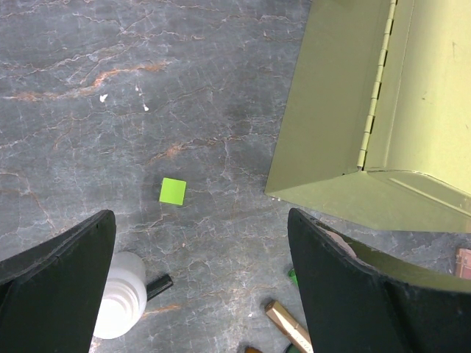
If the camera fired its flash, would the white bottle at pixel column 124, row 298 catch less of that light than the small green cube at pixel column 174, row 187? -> No.
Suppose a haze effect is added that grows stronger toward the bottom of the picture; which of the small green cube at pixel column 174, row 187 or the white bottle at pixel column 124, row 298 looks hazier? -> The white bottle.
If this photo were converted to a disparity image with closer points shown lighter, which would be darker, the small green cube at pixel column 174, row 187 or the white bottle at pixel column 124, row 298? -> The small green cube.
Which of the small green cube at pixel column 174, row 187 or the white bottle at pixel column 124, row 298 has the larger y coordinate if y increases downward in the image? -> The white bottle.
